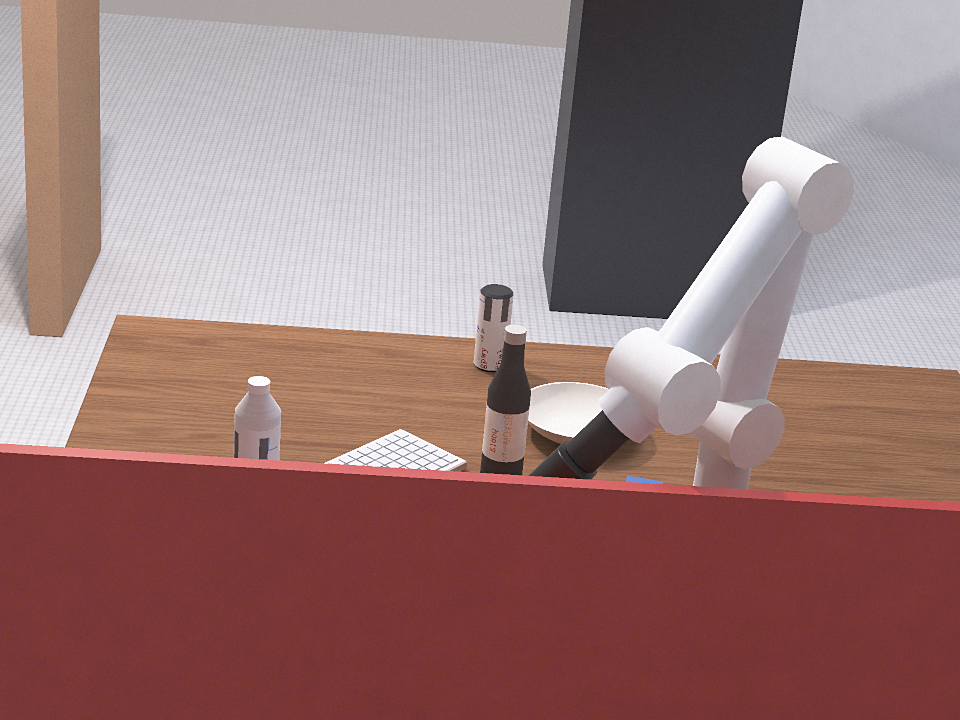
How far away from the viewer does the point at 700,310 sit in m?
2.085

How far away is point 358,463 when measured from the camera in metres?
2.479

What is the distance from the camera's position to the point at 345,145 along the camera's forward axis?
18.571 ft

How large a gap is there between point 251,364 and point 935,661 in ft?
3.870

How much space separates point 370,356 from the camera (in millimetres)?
2835

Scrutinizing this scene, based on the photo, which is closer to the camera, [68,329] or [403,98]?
[68,329]

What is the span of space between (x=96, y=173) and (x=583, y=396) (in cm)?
222.8

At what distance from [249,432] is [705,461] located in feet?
2.011

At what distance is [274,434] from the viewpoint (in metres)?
2.404

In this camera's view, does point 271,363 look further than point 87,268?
No

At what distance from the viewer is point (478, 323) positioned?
2798 mm

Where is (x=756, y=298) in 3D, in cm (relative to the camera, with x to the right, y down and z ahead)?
(34.8, -7.7, 222.5)

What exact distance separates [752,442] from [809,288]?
8.842 ft

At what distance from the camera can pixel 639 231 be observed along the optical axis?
4.509m

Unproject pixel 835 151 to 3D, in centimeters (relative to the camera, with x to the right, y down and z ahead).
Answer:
(121.5, -71.3, 604.0)

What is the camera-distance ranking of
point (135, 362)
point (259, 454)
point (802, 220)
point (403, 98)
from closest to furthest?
point (802, 220), point (259, 454), point (135, 362), point (403, 98)

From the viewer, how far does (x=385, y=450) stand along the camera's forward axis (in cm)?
252.0
